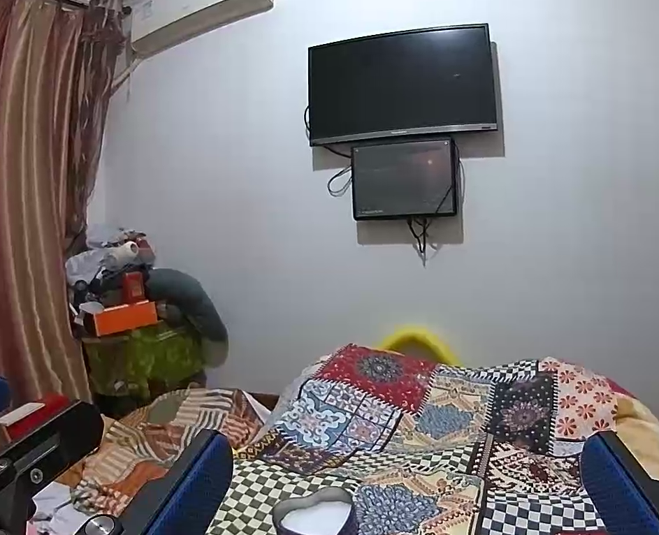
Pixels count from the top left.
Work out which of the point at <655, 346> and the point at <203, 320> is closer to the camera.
point at <655, 346>
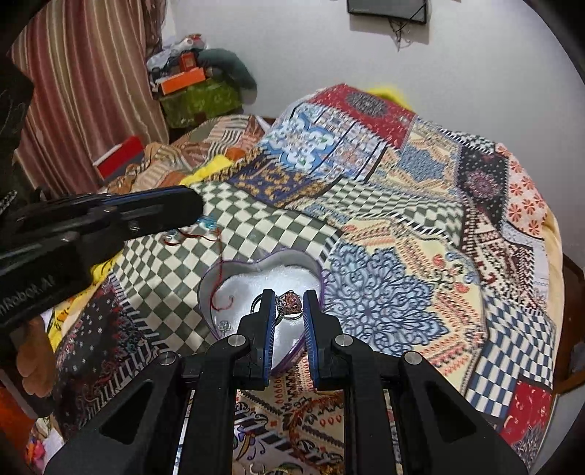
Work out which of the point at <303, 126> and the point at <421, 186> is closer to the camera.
point at <421, 186>
